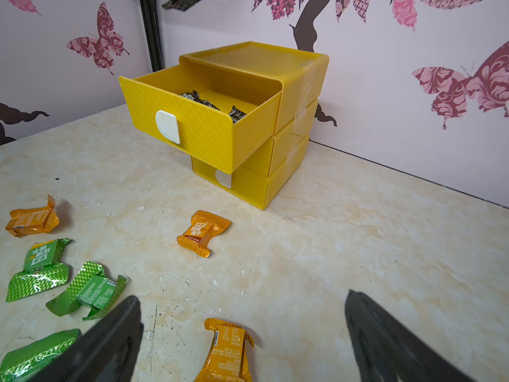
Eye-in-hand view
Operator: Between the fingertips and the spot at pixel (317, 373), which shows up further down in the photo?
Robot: The spot at pixel (317, 373) is further down in the photo.
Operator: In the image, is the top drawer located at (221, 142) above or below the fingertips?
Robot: The top drawer located at (221, 142) appears above the fingertips in the image.
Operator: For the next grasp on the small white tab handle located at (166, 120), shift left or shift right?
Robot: Left, no doubt.
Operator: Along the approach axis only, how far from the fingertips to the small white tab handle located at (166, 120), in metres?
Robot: 0.192 m from the fingertips.
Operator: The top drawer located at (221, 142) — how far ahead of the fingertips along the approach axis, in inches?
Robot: 6.3 in.
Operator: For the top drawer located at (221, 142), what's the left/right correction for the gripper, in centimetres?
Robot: Estimate: 2.7 cm to the left.
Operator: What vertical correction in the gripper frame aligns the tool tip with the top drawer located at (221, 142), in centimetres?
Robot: Move 2.2 cm up.
